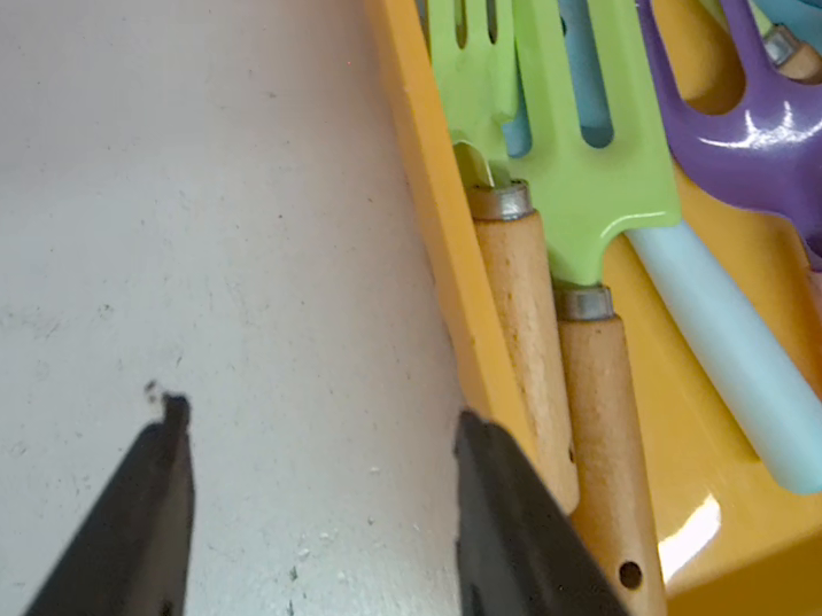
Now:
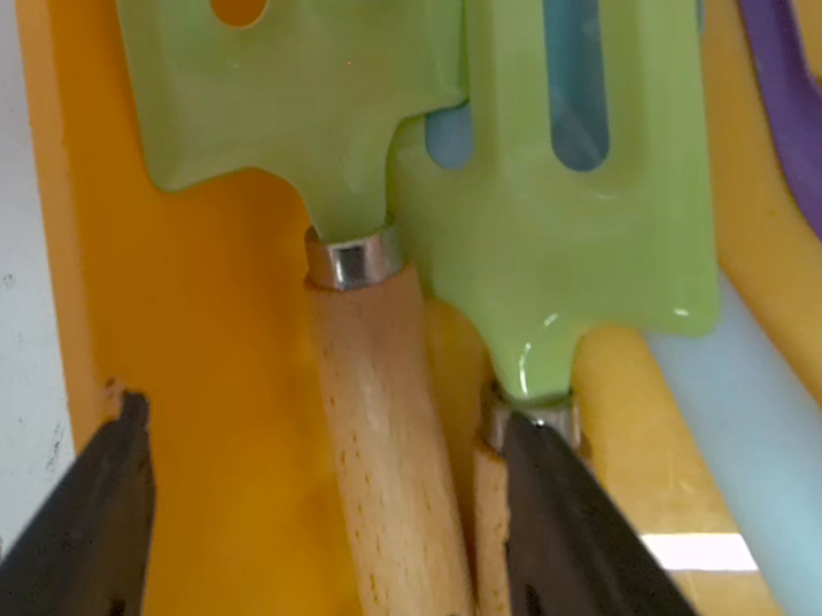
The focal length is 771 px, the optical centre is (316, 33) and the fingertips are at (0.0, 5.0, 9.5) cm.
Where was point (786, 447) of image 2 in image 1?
[706, 275]
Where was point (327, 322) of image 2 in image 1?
[505, 242]
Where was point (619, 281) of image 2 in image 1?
[629, 204]
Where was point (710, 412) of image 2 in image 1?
[668, 269]
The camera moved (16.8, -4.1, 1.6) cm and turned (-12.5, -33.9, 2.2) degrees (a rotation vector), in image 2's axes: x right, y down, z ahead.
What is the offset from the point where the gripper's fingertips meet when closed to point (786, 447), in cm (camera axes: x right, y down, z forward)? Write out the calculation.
Same point in image 1: (706, 275)
Lens distortion: small
Without the rotation = (706, 275) rotated by (12.5, 33.9, -2.2) degrees = (1630, 171)
Shift in x = 1630 - 786 = 844 px
Pixels from centre = 1630 - 316 = 1314 px
Depth = (focal length * move right - pixels from centre * move ahead) / shift = (771 * 16.8 - 1314 * 1.6) / 844 = (12952.8 - 2102.4) / 844 = 10850.4 / 844 = 12.9 cm
Right of the camera ~ 7.9 cm
Down from the camera ~ 6.5 cm
From the fingertips = (right, down, depth) - fingertips = (7.9, 6.5, 12.9) - (0.0, 5.0, 9.5) = (7.9, 1.5, 3.4) cm
Is that point where the fingertips would close? no
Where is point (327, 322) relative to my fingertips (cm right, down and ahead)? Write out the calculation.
Same point in image 1: (505, 242)
Lens distortion: small
Without the rotation = (505, 242) rotated by (12.5, 33.9, -2.2) degrees = (1146, 93)
Shift in x = 1146 - 327 = 819 px
Pixels from centre = 1146 - 316 = 830 px
Depth = (focal length * move right - pixels from centre * move ahead) / shift = (771 * 16.8 - 830 * 1.6) / 819 = (12952.8 - 1328) / 819 = 11624.8 / 819 = 14.2 cm
Right of the camera ~ 0.2 cm
Down from the camera ~ 5.0 cm
From the fingertips = (right, down, depth) - fingertips = (0.2, 5.0, 14.2) - (0.0, 5.0, 9.5) = (0.2, 0.0, 4.7) cm
Is that point where the fingertips would close? no
